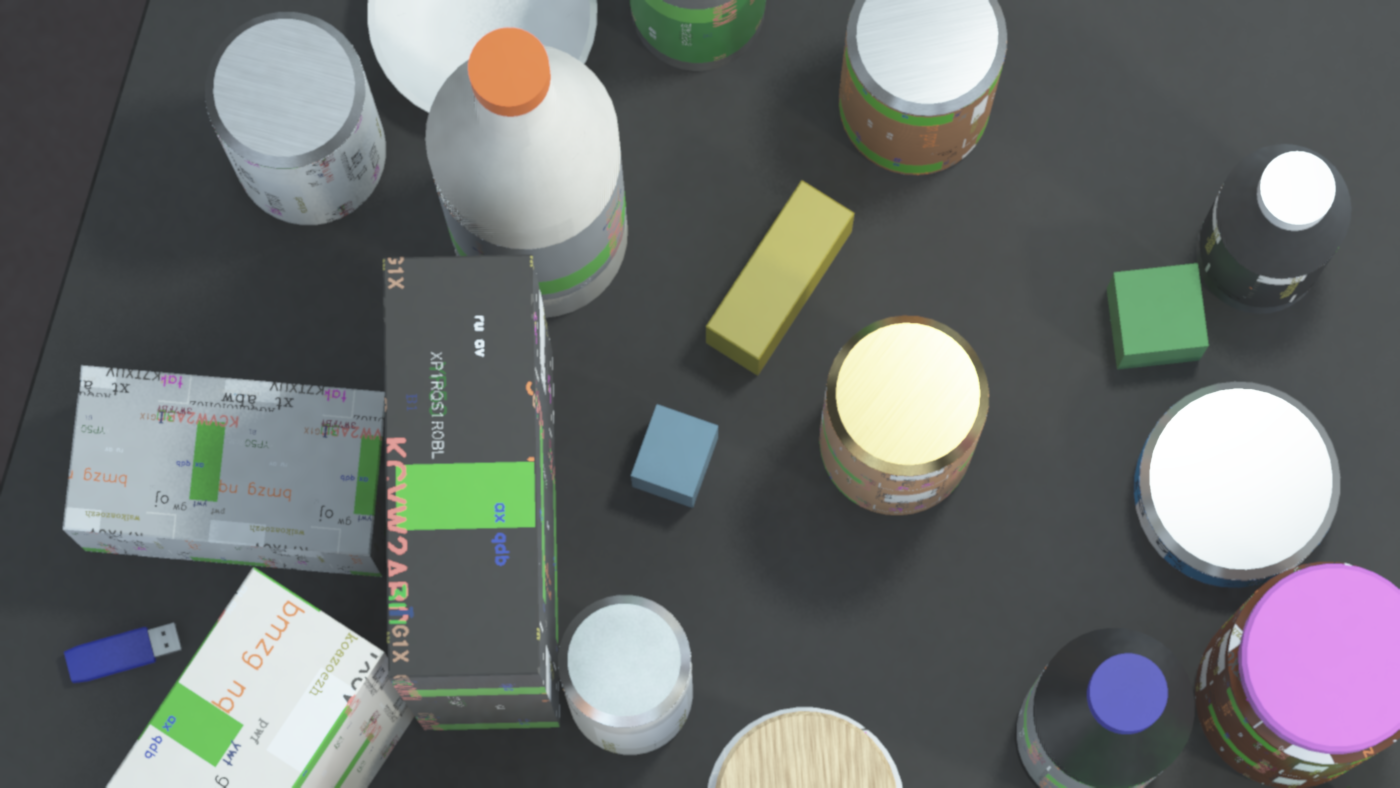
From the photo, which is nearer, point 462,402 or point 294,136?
point 462,402

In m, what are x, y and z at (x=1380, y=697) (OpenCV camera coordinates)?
(0.268, 0.119, 1.747)

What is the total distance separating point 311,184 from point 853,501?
270mm

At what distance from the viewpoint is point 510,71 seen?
5.369 ft

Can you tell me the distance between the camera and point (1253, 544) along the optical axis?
1874 millimetres

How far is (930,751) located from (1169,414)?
0.577ft

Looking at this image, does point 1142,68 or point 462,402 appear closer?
point 462,402

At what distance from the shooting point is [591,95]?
1.735 m

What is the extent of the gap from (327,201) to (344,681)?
0.282 metres

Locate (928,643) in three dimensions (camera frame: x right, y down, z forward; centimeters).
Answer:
(9.8, 10.7, 190.3)

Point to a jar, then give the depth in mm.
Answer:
(1304, 676), 1749 mm

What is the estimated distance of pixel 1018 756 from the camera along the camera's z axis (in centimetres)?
189.1

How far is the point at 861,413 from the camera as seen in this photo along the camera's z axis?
1796mm

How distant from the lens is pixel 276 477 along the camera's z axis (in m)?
1.846

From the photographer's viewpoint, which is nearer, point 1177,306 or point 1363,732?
point 1363,732

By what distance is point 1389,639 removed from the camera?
175.1cm

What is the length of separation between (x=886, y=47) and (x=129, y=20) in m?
1.145

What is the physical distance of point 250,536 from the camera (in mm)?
1842
